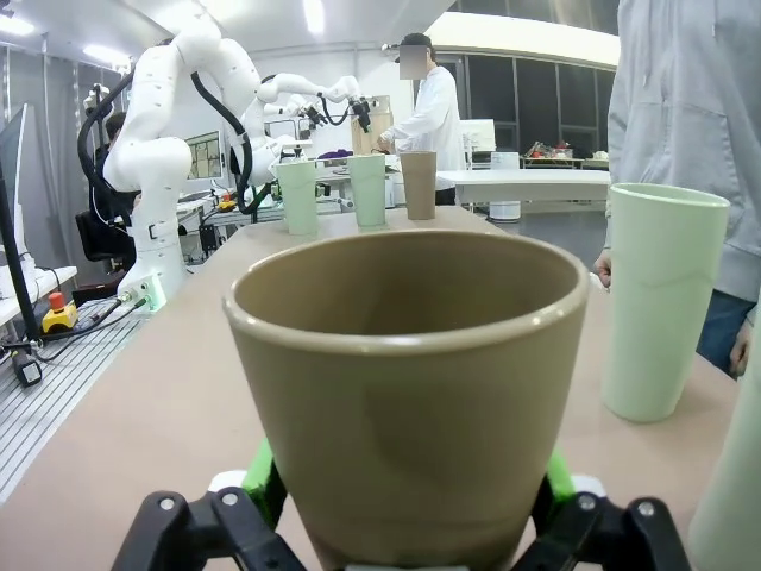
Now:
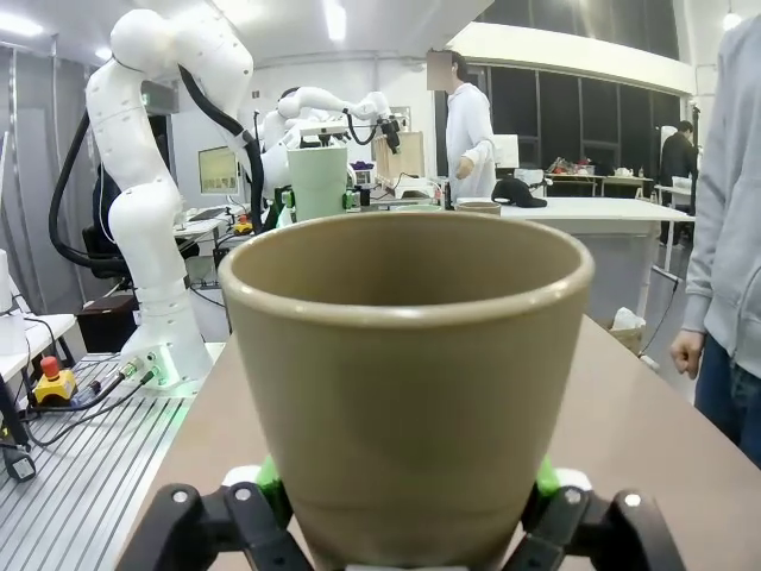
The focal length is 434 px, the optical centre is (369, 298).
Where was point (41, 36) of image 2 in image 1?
[32, 35]
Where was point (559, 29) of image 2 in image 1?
[534, 17]
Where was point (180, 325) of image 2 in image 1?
[168, 258]
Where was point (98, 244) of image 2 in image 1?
[90, 229]
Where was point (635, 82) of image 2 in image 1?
[613, 68]
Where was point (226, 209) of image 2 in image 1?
[211, 192]
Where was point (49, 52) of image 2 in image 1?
[40, 50]
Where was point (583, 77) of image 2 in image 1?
[560, 64]
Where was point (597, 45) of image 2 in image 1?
[574, 32]
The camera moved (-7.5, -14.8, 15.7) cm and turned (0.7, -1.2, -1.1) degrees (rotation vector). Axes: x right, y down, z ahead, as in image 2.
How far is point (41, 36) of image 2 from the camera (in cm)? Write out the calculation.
Match in image 1: (32, 35)
Lens distortion: too large to triangulate
Depth ≈ 244.7 cm
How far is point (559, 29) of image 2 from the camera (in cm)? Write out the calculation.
Match in image 1: (534, 17)
Lens distortion: too large to triangulate
Depth ≈ 408.4 cm
